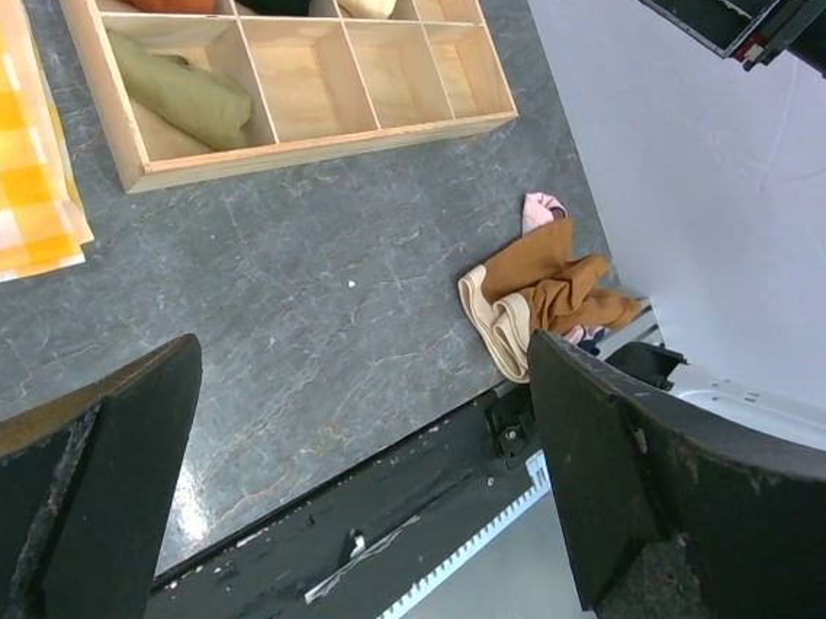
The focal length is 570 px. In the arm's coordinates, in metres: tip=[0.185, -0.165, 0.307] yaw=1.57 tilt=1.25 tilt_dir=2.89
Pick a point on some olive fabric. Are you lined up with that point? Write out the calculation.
Olive fabric: at (208, 106)
Where the gripper would land if it went straight down: (105, 402)
Offset right in the image ≈ 0.037 m
Offset up in the image ≈ 0.216 m
Image right, in the arm's axes = (cos(yaw), sin(yaw)) = (cos(1.57), sin(1.57)) = (0.001, 1.000)
Image up, in the arm's axes = (-sin(yaw), cos(yaw)) = (-1.000, 0.001)
Move = offset right · image right + offset up · image up = 0.037 · (0.001, 1.000) + 0.216 · (-1.000, 0.001) = (-0.216, 0.037) m
New position = tip + move = (0.185, -0.165) + (-0.216, 0.037) = (-0.031, -0.128) m
Length of the move = √((-0.216)² + 0.037²) = 0.219 m
Lined up (within 0.02 m)? 0.219 ≥ 0.02, so no
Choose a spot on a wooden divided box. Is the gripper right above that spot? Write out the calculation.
Wooden divided box: at (340, 85)
Where the gripper would land if it went straight down: (105, 402)
Offset right in the image ≈ 0.168 m
Offset up in the image ≈ 0.300 m
Image right, in the arm's axes = (cos(yaw), sin(yaw)) = (cos(1.57), sin(1.57)) = (0.001, 1.000)
Image up, in the arm's axes = (-sin(yaw), cos(yaw)) = (-1.000, 0.001)
Move = offset right · image right + offset up · image up = 0.168 · (0.001, 1.000) + 0.300 · (-1.000, 0.001) = (-0.300, 0.168) m
New position = tip + move = (0.185, -0.165) + (-0.300, 0.168) = (-0.115, 0.003) m
Length of the move = √((-0.300)² + 0.168²) = 0.344 m
Lined up (within 0.02 m)? 0.344 ≥ 0.02, so no
